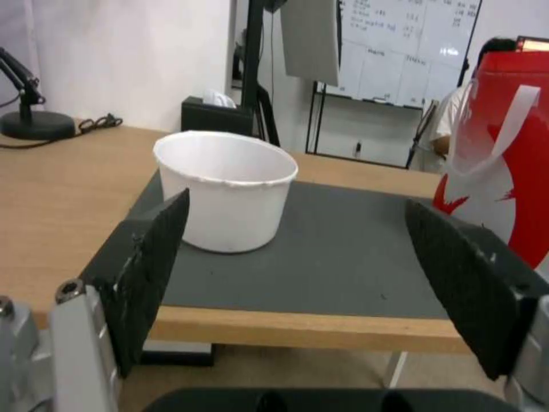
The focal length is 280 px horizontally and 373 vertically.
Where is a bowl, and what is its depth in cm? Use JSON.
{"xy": [226, 189], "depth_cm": 35.6}
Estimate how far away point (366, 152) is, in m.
3.43
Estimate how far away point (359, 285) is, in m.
0.40
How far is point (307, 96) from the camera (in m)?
3.15
